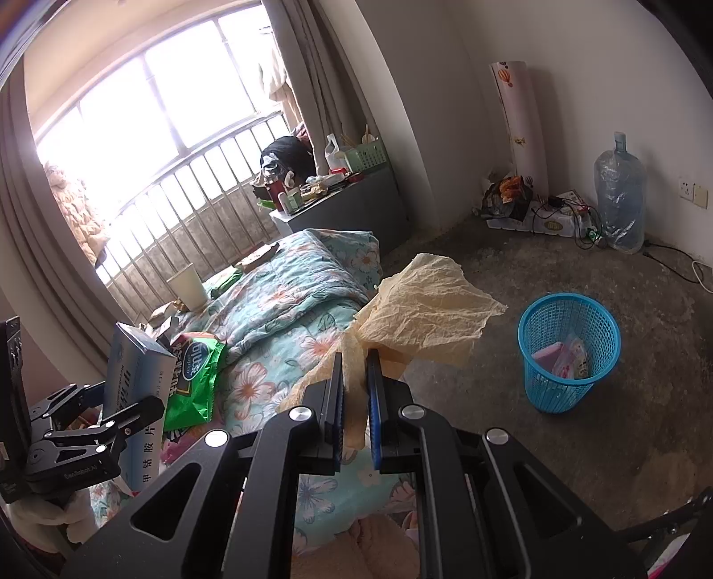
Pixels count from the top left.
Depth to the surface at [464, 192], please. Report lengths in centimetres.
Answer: roughly 133.9 centimetres
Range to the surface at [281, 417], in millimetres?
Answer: roughly 77 millimetres
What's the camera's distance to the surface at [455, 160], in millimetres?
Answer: roughly 1237 millimetres
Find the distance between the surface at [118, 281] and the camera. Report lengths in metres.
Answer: roughly 1.858 metres
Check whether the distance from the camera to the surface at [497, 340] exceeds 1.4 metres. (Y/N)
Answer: N
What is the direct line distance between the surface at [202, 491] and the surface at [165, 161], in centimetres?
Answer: roughly 271.0 centimetres
